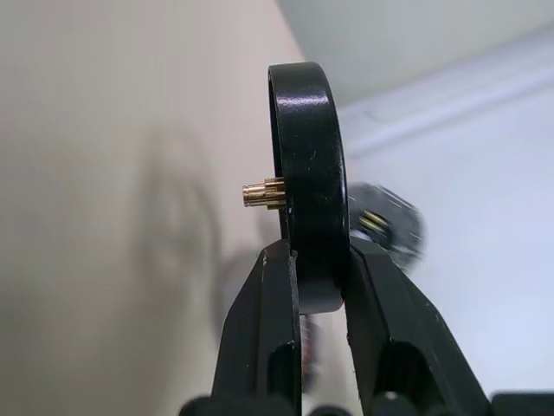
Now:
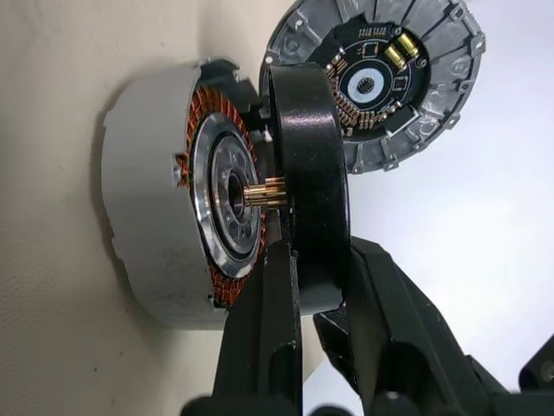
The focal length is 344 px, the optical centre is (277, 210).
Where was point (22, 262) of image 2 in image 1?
[187, 350]
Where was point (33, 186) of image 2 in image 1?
[190, 316]
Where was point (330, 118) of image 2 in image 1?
moved
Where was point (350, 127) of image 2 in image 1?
hidden
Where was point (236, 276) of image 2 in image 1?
hidden
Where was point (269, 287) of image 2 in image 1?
on the gripper
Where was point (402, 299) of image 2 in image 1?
on the gripper
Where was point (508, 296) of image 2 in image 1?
out of view
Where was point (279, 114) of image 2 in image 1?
on the gripper
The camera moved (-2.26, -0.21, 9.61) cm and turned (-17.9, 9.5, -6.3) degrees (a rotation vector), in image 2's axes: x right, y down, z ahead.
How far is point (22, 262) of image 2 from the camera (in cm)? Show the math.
In image 1: (187, 350)
Lens distortion: small
With the camera's turn undone = (187, 350) rotated by (17.9, -9.5, 6.3) degrees = (122, 227)
Parallax in x = 122 - 22 = 100 px
Pixels from centre = 122 - 277 = -155 px
Depth = (focal length · move right - pixels from centre · move ahead) / parallax = (344 · (-2.26) - (-155) · 9.61) / 100 = (-777.44 - (-1489.55)) / 100 = 712.11 / 100 = 7.1 cm
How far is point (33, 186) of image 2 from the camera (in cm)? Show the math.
In image 1: (190, 316)
Lens distortion: small
With the camera's turn undone = (190, 316) rotated by (17.9, -9.5, 6.3) degrees = (125, 195)
Parallax in x = 125 - 33 = 92 px
Pixels from centre = 125 - 277 = -152 px
Depth = (focal length · move right - pixels from centre · move ahead) / parallax = (344 · (-2.26) - (-152) · 9.61) / 92 = (-777.44 - (-1460.72)) / 92 = 683.28 / 92 = 7.4 cm
